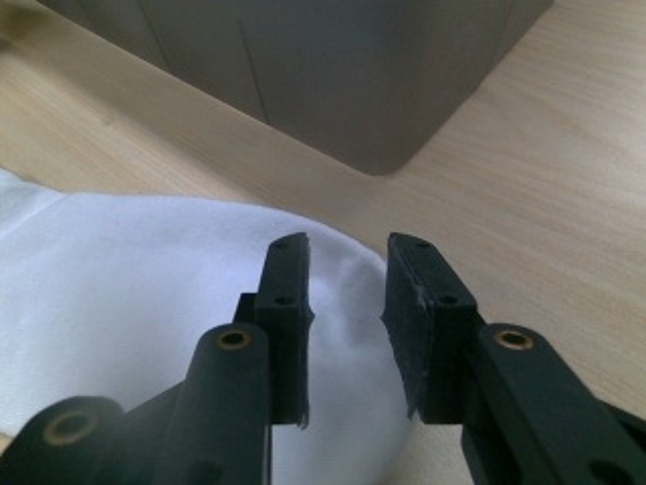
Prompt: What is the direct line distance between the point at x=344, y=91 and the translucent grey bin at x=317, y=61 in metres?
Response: 0.012

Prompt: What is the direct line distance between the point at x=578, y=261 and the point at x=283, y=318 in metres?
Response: 0.108

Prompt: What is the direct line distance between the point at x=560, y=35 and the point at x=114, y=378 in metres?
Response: 0.225

